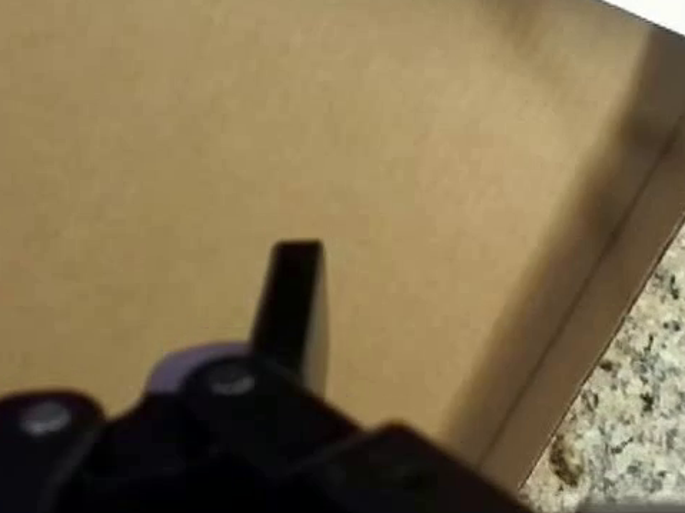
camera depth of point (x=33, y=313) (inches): 19.7
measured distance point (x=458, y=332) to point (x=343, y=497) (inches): 15.2
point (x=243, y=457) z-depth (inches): 4.2
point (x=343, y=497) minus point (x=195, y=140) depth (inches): -13.8
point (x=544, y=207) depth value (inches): 17.2
